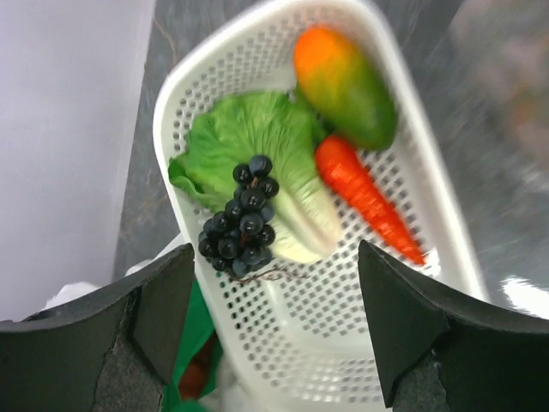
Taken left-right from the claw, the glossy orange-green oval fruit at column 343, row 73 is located 5.3 centimeters to the right.
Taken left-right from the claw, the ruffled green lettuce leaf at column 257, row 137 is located 1.6 centimeters to the left.
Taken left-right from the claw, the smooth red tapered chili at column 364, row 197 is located 7.9 centimeters to the right.
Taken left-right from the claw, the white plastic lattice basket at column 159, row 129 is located 11.8 centimeters to the left.
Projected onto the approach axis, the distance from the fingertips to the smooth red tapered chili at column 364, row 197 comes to 12.0 centimeters.
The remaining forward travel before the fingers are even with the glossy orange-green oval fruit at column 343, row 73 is 16.9 centimeters.
